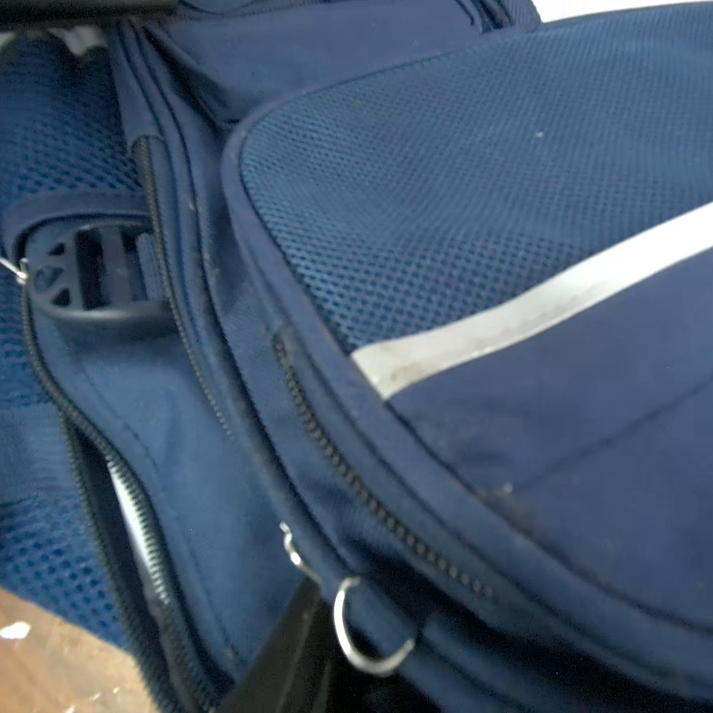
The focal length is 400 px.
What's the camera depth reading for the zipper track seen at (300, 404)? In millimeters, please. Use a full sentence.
The distance between the lens and the zipper track seen at (300, 404) is 78 mm.
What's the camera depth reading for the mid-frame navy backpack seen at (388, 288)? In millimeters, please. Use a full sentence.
The distance between the lens and the mid-frame navy backpack is 77 mm.
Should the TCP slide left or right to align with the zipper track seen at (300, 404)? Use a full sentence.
To reach the zipper track seen at (300, 404), the hand has to go left.
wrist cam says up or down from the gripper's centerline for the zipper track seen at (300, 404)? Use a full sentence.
To face the zipper track seen at (300, 404) head-on, the arm should shift in its camera frame up.
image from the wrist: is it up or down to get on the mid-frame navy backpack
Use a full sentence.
In this camera frame, the fingers aim at the mid-frame navy backpack once they move up.
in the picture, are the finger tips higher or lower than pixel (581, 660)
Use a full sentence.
The finger tips are higher in the picture.
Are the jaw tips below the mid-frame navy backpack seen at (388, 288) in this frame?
Yes.
